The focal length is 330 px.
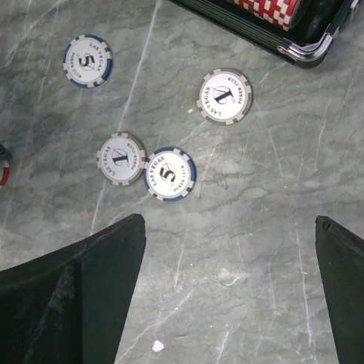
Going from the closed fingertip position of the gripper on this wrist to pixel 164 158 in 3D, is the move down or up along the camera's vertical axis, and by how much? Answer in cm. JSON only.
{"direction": "up", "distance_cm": 3.6}

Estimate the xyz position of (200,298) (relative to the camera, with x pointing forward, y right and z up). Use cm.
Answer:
(24.8, 1.4, -8.8)

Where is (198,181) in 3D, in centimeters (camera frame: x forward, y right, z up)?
(24.3, 1.3, 0.0)

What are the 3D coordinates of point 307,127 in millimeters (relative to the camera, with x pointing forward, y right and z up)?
(214, 85, 37)

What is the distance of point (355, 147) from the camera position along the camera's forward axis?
20.4 cm

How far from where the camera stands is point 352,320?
9.1 cm

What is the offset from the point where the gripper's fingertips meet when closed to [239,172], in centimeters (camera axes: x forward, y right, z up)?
(8.4, 2.0, 2.5)

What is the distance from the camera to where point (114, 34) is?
25.9cm

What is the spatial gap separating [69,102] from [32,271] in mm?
210

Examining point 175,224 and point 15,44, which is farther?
point 15,44

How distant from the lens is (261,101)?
0.224 metres

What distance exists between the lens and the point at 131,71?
25.6 centimetres

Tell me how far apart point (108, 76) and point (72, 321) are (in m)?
0.207

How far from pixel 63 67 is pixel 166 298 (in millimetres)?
194

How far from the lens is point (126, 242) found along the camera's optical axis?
13.1cm

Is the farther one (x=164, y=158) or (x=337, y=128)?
(x=164, y=158)

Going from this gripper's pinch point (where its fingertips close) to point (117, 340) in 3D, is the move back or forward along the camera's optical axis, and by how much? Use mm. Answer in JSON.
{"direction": "back", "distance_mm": 24}

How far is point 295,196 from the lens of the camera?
0.220 metres

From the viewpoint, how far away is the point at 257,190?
22.9 cm

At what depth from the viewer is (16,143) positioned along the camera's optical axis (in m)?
0.294

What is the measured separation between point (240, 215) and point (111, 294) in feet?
0.441

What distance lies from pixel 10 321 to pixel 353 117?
210mm

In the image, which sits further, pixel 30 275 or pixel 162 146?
pixel 162 146

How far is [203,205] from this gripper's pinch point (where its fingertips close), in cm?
9.5

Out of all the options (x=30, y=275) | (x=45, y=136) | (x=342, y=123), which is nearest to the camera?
(x=30, y=275)

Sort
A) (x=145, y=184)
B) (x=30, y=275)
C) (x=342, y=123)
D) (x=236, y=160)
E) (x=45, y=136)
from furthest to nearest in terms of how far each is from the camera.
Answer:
1. (x=45, y=136)
2. (x=145, y=184)
3. (x=236, y=160)
4. (x=342, y=123)
5. (x=30, y=275)

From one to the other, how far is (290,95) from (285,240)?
0.102 m
